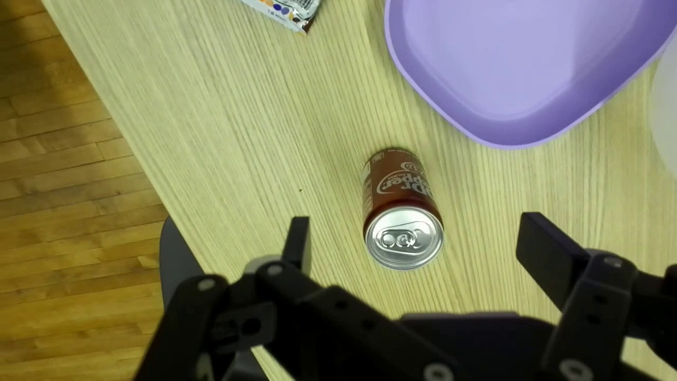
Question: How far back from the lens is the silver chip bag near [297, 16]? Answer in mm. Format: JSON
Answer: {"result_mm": 291}

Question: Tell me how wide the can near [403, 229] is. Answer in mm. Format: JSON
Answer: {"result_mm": 51}

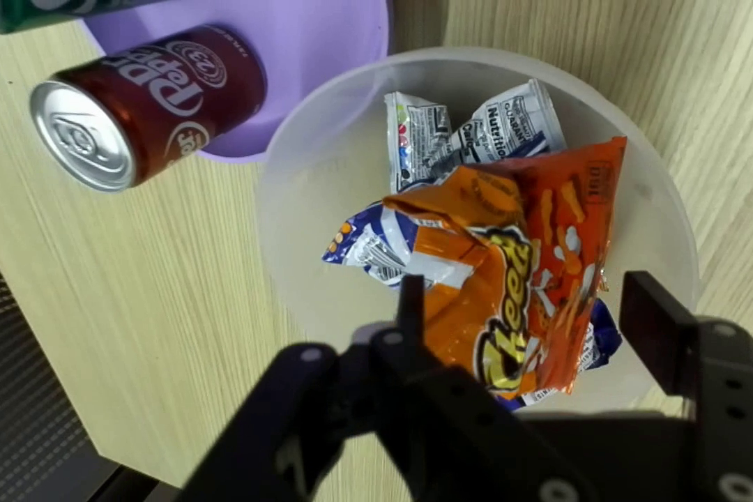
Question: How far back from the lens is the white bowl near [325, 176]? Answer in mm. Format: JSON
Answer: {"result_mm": 276}

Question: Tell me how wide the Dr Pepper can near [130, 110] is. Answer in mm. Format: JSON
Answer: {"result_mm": 55}

